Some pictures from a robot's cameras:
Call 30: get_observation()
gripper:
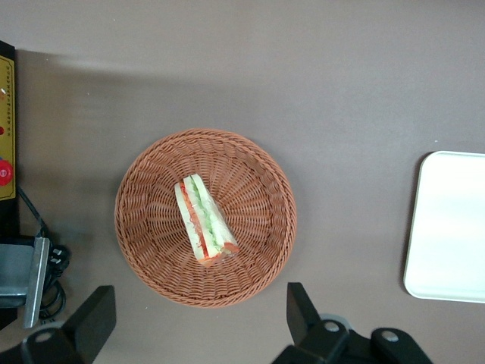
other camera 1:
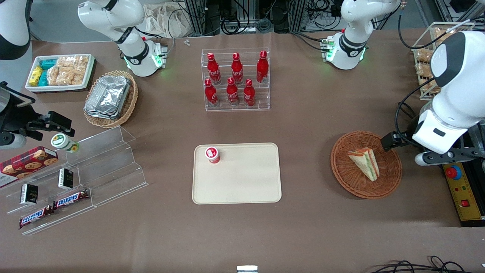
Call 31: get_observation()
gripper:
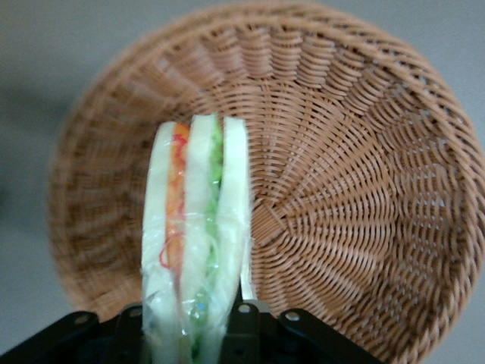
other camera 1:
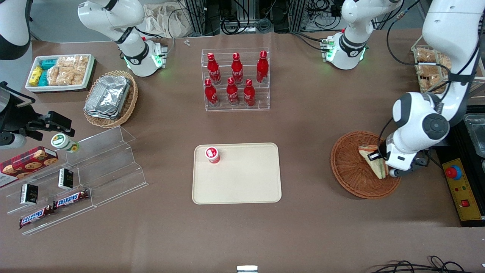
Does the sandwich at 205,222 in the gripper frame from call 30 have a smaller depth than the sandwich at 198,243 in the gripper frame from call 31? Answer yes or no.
no

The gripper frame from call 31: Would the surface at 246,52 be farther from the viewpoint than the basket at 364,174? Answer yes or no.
no

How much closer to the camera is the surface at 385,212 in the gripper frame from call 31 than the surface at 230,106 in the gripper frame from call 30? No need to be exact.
27 cm

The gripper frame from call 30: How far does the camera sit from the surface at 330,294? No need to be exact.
approximately 54 cm

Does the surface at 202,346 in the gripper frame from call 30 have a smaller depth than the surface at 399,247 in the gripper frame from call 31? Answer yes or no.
no

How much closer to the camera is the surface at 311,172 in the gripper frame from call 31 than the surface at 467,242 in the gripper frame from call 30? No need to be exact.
29 cm

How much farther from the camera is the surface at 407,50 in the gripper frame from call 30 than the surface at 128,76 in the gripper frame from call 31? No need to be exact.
31 cm

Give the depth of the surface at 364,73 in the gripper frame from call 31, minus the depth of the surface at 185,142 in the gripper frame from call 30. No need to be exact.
-29 cm

